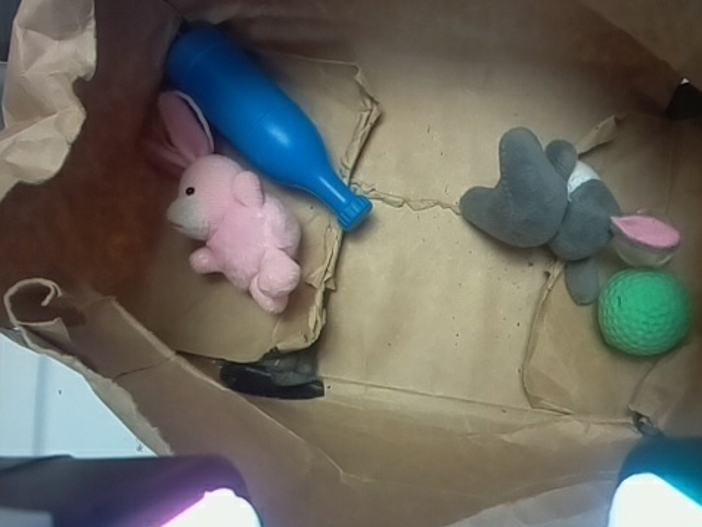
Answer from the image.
Could you tell me how long the smooth blue plastic bottle at (257,115) is in the real world? Report lengths in centimetres.
Answer:
about 12.4 centimeters
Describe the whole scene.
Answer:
The view looks down into a worn brown paper or cardboard container with torn, crumpled edges. A pink plush bunny and a blue bottle-shaped object lie on the left, while a grey plush toy and a textured green ball are on the right. Two dark gripper parts with bright, glowing tips show at the bottom corners.
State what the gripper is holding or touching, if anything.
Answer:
The gripper doesn't appear to be holding or touching any object.
Let's figure out how wide the smooth blue plastic bottle at (257,115) is. Report lengths in centimetres.
Answer:
about 3.5 centimeters
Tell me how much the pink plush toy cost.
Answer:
Can't tell from the photo.
The grey plush bunny at (552,211) or the flattened brown paper bag at (412,425): which one is nearer the camera?
Answer:
the grey plush bunny
